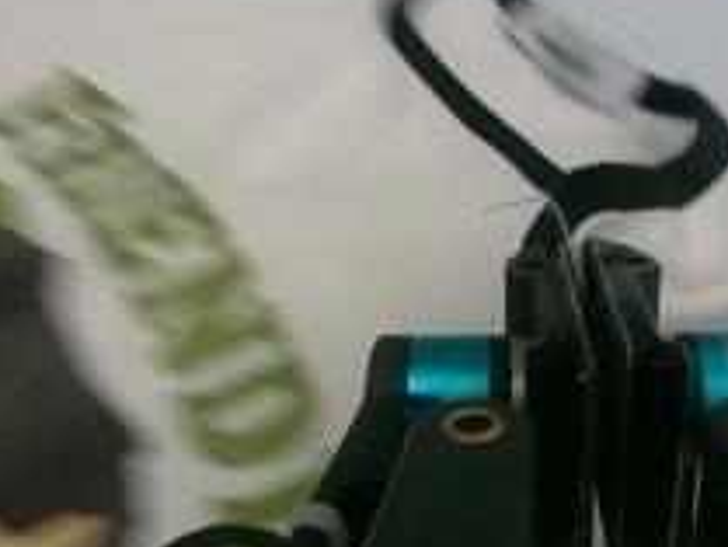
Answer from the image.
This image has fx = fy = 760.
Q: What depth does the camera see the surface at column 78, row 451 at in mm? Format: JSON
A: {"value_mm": 155}
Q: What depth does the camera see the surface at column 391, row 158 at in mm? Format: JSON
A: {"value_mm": 210}
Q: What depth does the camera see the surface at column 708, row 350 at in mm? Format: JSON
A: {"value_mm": 81}
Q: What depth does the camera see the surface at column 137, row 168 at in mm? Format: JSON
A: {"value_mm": 213}
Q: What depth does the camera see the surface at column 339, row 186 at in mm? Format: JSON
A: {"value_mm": 204}
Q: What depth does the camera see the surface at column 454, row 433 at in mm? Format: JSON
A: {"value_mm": 73}
